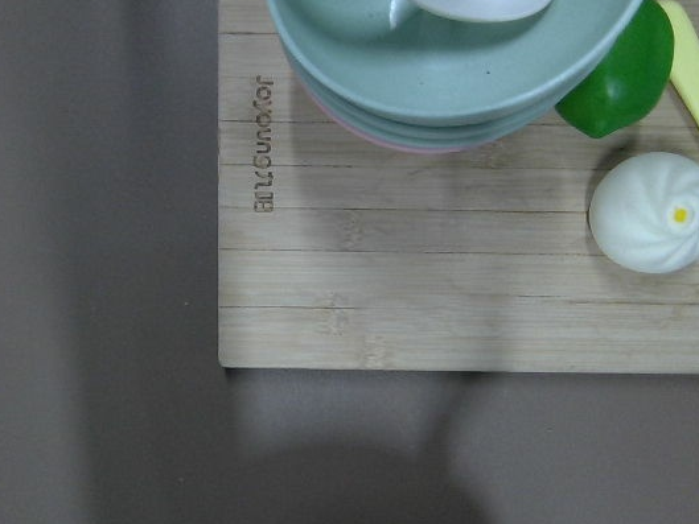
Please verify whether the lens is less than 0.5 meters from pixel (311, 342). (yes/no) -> yes
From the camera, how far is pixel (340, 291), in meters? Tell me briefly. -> Approximately 0.327 meters.
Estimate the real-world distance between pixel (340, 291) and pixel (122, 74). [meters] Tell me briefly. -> roughly 0.169 meters
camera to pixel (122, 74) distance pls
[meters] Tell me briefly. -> Maybe 0.329 meters.
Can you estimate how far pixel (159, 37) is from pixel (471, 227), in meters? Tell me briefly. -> Estimated: 0.198 meters.
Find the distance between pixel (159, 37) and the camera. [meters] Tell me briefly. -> Close to 0.328 meters.
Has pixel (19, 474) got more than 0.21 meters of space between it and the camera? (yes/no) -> yes
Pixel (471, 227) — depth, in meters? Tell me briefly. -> Roughly 0.325 meters from the viewpoint.
